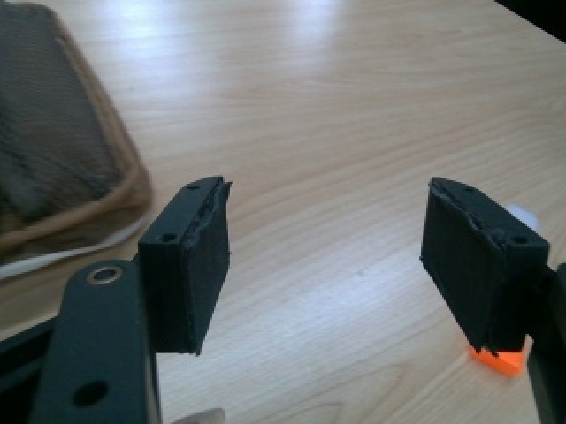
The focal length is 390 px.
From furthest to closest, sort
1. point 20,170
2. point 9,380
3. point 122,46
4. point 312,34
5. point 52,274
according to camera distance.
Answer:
point 312,34 → point 122,46 → point 52,274 → point 20,170 → point 9,380

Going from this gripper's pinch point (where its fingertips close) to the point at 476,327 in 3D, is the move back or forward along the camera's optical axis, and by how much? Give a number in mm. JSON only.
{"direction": "back", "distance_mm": 30}

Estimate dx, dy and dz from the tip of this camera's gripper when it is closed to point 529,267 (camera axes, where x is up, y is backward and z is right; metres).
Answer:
(-0.009, 0.039, 0.033)

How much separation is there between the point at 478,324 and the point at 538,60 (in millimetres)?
509

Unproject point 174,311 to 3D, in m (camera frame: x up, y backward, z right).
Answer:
(-0.021, -0.080, -0.022)

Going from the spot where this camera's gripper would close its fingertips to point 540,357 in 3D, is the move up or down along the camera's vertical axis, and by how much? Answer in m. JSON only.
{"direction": "down", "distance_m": 0.025}

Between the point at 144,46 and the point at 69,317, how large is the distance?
33.1 cm

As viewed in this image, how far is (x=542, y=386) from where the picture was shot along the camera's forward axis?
0.07 meters

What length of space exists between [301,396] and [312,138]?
184 millimetres

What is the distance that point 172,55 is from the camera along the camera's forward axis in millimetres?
339

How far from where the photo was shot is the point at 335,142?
295 mm

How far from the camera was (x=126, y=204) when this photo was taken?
0.19 m

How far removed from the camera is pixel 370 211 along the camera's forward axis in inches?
10.00

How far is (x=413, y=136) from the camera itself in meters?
0.32

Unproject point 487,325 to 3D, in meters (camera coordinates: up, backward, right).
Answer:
(-0.024, -0.077, 0.042)

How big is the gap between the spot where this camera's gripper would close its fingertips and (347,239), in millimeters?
129

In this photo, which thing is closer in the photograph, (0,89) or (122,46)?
(0,89)

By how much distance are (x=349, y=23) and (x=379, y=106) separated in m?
0.16

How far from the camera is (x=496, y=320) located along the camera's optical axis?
7.6 cm

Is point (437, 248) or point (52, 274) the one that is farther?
point (52, 274)

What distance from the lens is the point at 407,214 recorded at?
25.7 centimetres

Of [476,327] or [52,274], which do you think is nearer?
[476,327]

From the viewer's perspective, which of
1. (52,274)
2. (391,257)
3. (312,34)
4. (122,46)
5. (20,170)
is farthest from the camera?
(312,34)

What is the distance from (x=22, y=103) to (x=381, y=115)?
0.828 ft

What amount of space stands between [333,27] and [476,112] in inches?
7.17

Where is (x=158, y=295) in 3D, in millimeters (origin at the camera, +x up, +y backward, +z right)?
(-17, -79, -25)

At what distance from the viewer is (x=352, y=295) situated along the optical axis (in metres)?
0.21
